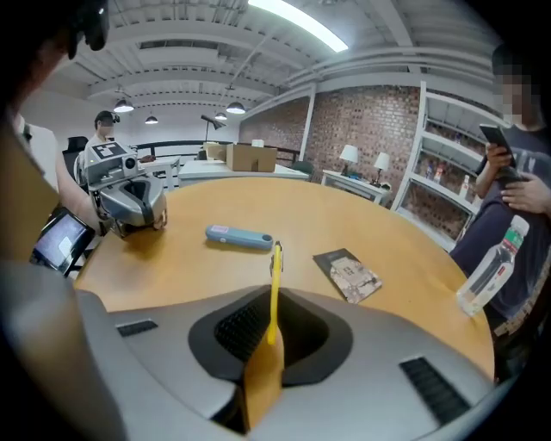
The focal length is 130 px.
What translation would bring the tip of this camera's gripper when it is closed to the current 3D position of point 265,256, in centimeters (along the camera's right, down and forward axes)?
(-0.5, 0.1, 7.5)

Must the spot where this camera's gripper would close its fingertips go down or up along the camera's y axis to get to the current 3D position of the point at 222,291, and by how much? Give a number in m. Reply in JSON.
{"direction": "down", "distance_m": 0.026}

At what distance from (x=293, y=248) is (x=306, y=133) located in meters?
3.02

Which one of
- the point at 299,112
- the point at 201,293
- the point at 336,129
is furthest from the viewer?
the point at 299,112

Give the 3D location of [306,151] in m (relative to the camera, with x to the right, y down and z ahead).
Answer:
(0.731, -1.496, 2.645)

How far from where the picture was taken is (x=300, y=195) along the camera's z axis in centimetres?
45.2

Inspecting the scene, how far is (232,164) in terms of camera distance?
61.4 cm

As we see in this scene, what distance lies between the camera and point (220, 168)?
666 mm

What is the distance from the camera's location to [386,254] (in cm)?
22.7

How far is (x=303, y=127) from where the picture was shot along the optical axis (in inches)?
99.24

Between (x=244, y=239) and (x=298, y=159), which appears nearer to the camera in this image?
(x=244, y=239)

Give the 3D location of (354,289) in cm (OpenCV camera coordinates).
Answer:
(10.7, 9.5, 14.5)

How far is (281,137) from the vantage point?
320.2 cm

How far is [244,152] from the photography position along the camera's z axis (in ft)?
1.93

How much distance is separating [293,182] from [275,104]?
155.03 inches

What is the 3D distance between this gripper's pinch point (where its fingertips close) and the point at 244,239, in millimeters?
86

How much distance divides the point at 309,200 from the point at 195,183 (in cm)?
51.6

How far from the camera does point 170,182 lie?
891 mm

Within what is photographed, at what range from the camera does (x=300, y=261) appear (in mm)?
185

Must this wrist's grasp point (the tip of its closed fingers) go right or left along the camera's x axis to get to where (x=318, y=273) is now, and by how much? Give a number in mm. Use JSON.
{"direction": "right", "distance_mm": 70}

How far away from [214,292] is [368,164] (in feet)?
7.53

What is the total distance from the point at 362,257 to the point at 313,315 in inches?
7.79

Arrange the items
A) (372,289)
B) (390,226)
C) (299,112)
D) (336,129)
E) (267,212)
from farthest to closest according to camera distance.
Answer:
(299,112), (336,129), (390,226), (267,212), (372,289)

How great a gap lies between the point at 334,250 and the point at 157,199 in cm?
27.6

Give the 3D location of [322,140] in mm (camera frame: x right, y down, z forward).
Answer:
(952, -1529, 2243)

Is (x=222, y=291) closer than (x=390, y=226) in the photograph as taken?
Yes

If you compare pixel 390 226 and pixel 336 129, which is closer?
pixel 390 226
